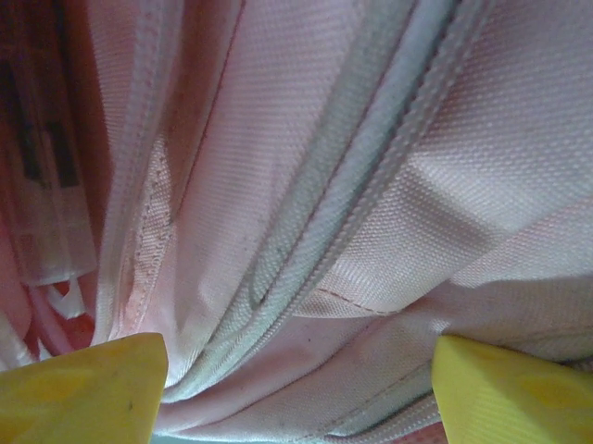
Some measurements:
The distance separating the pale zip seen at [352, 185] and the spot at [117, 373] is roughly 0.058 m.
The pale zip seen at [352, 185] lies at roughly 0.065 m from the camera.
The image puts the spot at [175, 258] at a depth of 0.101 m.
Between the spot at [154, 388] and the spot at [388, 95], the more distant from the lens is the spot at [154, 388].
The spot at [117, 373] is at a depth of 0.071 m.
Seen from the camera, the spot at [280, 82] lies at a depth of 0.063 m.
The image puts the spot at [591, 221] at a depth of 0.063 m.
The camera sees the spot at [446, 195] at a depth of 0.065 m.
